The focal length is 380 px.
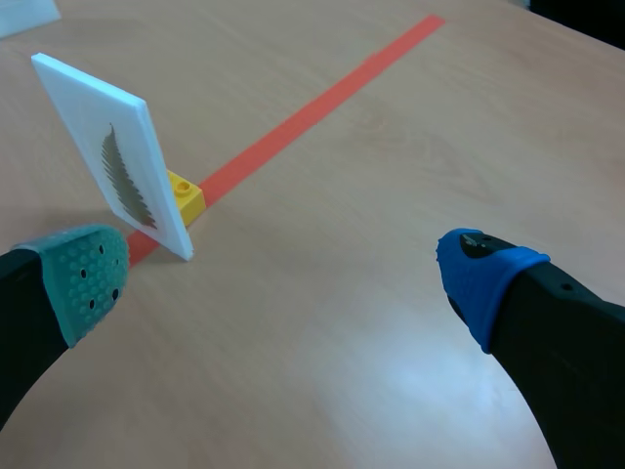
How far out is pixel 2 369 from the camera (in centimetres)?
7.7

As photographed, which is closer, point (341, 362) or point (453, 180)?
point (341, 362)

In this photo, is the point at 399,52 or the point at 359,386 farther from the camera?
the point at 399,52

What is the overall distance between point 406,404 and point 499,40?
39.0cm

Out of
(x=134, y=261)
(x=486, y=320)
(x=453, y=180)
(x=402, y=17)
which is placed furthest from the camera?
(x=402, y=17)

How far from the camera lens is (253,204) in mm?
265

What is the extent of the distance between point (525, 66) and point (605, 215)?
0.605ft

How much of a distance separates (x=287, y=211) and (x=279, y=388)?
0.116 meters

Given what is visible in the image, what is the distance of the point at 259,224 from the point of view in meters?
0.257

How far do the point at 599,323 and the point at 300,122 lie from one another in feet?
0.919

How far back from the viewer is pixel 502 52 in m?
0.394

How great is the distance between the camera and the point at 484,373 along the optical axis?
8.37 inches

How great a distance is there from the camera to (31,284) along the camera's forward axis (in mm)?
83

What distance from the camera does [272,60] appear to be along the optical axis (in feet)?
1.176

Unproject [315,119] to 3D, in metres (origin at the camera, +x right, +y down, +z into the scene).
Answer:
(-0.002, -0.093, 0.317)

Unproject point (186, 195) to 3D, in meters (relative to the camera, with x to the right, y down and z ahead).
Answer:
(-0.084, -0.023, 0.243)

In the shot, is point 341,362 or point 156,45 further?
point 156,45

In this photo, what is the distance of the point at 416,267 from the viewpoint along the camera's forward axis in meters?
0.247

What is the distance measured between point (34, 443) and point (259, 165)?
205 millimetres

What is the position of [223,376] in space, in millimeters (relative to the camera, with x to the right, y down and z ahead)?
(-51, 77, 202)

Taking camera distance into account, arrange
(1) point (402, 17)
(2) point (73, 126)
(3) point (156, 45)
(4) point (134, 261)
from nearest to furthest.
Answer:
(2) point (73, 126) < (4) point (134, 261) < (3) point (156, 45) < (1) point (402, 17)

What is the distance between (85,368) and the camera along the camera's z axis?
0.654 feet

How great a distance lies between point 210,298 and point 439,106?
25.6 cm
